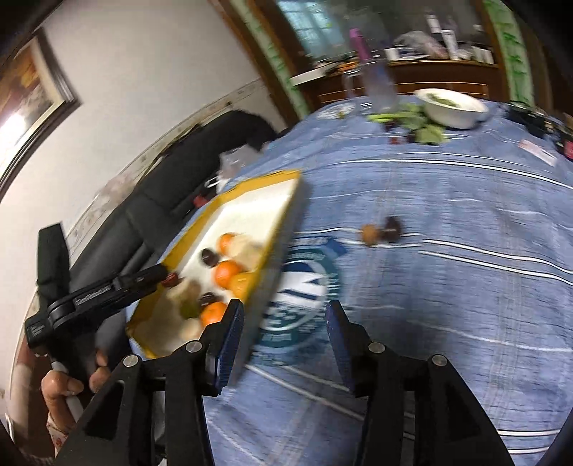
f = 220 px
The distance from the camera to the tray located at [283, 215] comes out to 0.244 meters.
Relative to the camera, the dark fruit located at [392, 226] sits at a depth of 0.197 meters.
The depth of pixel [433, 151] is 0.258 meters.
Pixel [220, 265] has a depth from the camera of 0.248 meters.
